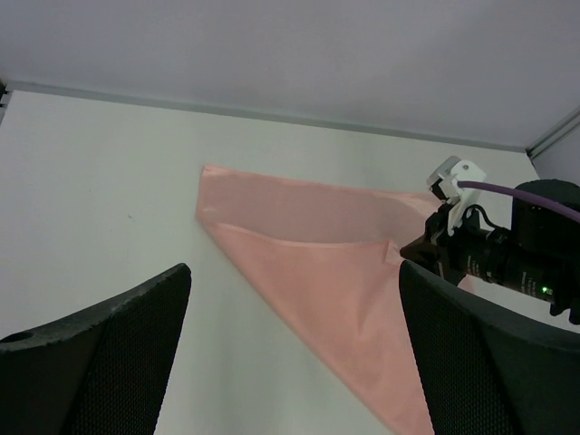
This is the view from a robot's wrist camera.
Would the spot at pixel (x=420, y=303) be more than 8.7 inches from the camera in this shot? No
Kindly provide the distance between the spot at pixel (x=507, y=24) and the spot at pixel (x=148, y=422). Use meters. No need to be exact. 0.75 meters
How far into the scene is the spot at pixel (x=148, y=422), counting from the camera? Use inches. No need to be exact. 4 inches
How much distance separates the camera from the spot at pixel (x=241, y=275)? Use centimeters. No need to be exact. 52 centimeters
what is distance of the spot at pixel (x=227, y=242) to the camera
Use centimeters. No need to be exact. 54 centimeters
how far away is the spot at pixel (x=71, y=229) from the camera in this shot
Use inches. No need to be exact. 19 inches
